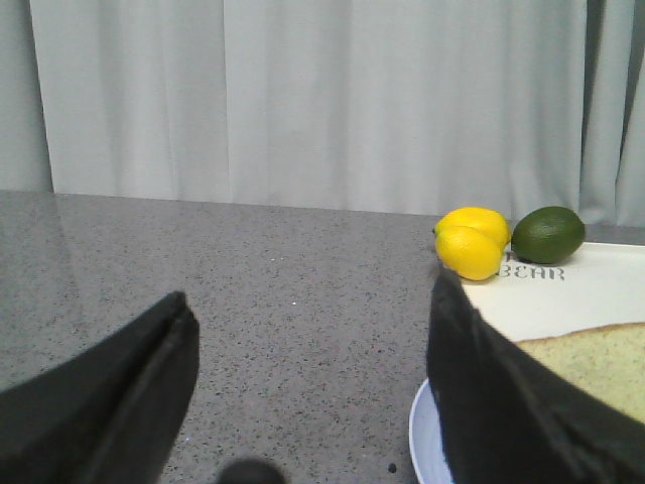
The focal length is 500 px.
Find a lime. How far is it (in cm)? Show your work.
Position in the image: (548, 233)
Opposite edges: (548, 207), (548, 265)
Size in the image = 265 - 207 = 58 px
Real size: about 7.0 cm
Depth = focal length * real size / size in the image = 500 * 7.0 / 58 = 60.3 cm
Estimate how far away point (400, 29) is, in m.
0.656
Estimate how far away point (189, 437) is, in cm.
35.3
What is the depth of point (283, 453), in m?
0.343
